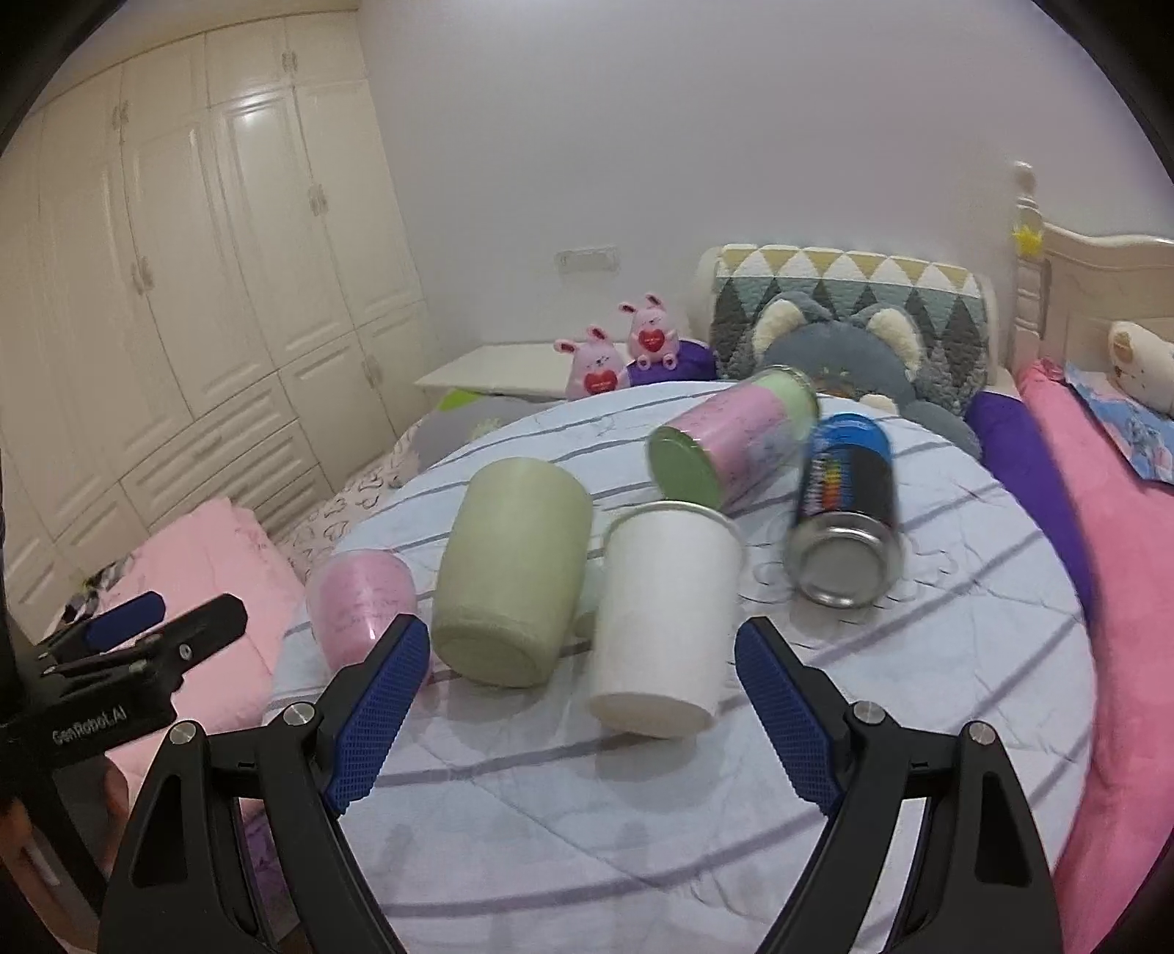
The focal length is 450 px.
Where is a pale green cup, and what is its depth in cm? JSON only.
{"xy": [515, 555], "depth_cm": 20.3}
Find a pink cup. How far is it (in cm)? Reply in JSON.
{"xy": [356, 591], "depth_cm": 20.8}
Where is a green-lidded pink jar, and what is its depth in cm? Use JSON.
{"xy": [739, 435], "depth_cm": 26.4}
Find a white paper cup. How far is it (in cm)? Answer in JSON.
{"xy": [666, 621], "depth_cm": 16.8}
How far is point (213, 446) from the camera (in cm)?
126.5
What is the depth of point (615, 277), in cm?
127.1
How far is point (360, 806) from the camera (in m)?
0.159
